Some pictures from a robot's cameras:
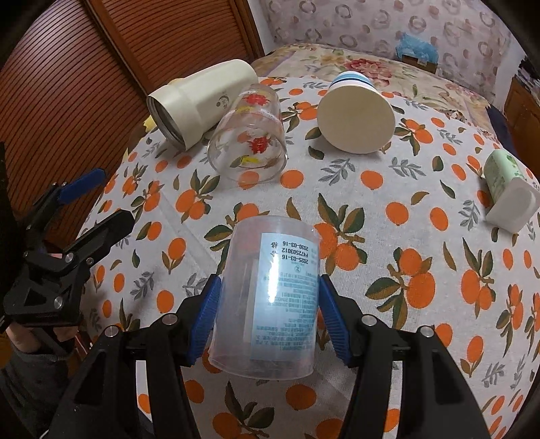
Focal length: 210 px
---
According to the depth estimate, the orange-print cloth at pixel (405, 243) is 0.133 m from the camera.
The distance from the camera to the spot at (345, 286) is 0.133 m.
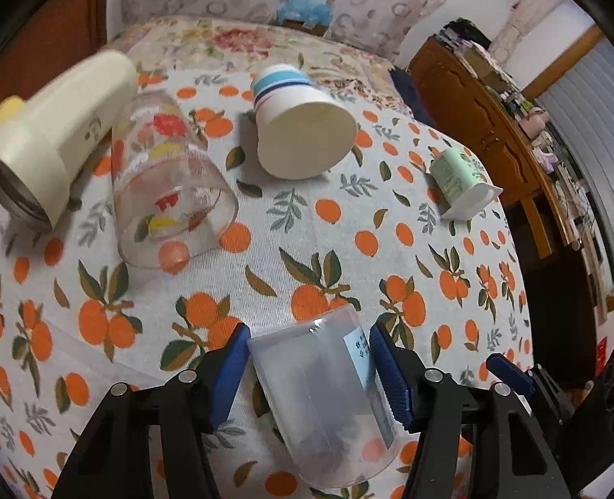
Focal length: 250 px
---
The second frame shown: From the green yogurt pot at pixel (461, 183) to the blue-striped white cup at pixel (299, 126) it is 0.170 m.
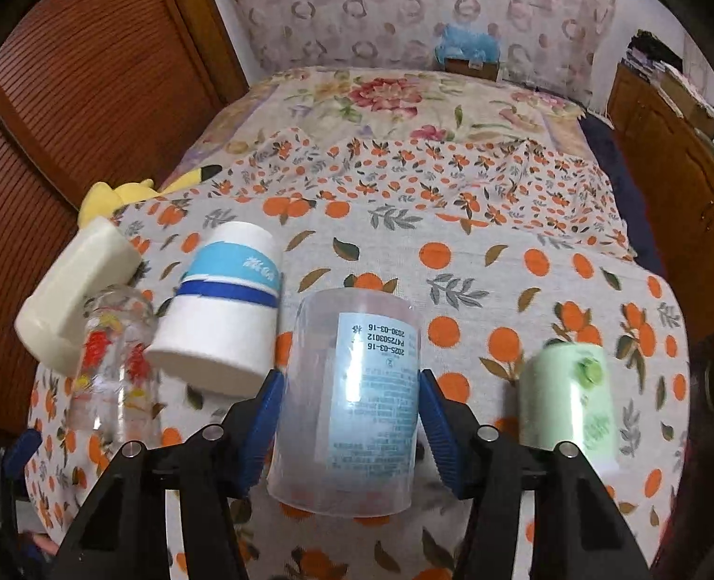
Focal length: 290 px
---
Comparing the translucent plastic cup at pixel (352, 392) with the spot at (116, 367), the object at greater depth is the spot at (116, 367).
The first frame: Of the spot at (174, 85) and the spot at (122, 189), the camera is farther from the spot at (122, 189).
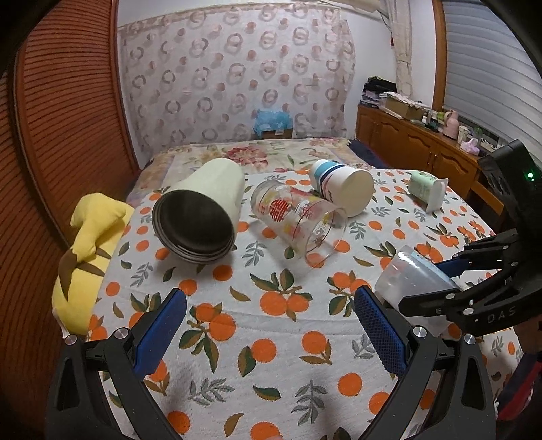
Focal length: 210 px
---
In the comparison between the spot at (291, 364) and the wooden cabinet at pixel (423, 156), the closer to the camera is the spot at (291, 364).
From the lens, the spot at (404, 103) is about 1.253 m away.
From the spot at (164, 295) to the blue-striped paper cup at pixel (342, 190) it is 0.242 m.
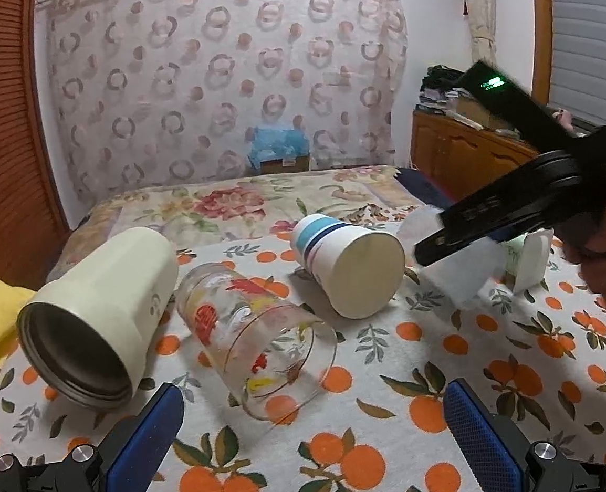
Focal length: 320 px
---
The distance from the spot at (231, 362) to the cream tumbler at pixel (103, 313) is 0.077 m.
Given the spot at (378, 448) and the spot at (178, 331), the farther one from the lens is the spot at (178, 331).
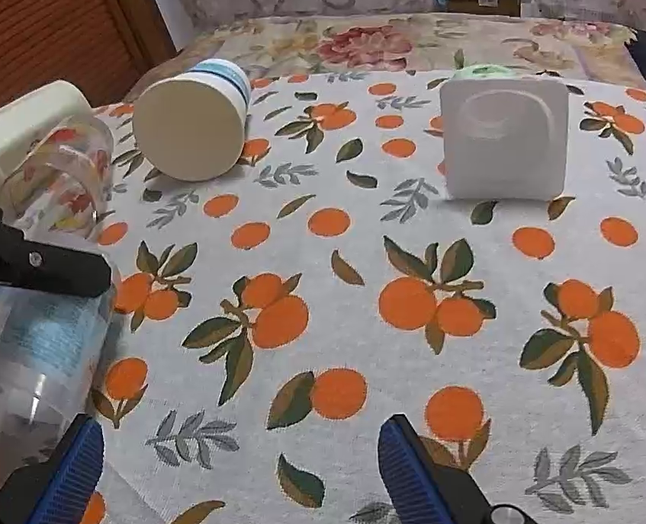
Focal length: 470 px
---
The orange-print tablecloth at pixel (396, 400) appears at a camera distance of 0.162 m.
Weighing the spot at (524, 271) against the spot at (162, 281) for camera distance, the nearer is the spot at (524, 271).
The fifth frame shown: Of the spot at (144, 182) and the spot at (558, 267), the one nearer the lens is the spot at (558, 267).
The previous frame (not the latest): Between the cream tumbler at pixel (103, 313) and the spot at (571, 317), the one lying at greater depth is the spot at (571, 317).
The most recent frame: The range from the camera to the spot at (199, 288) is 0.222 m.
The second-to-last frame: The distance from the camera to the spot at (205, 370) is 0.204 m.
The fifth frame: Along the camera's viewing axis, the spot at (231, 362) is 0.151 m out.
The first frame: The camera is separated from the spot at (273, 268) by 0.095 m.
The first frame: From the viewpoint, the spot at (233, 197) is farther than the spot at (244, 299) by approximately 0.099 m.
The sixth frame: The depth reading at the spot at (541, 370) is 0.159 m.
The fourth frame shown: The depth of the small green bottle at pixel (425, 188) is 0.286 m.
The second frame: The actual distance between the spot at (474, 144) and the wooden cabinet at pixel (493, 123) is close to 0.195 m.
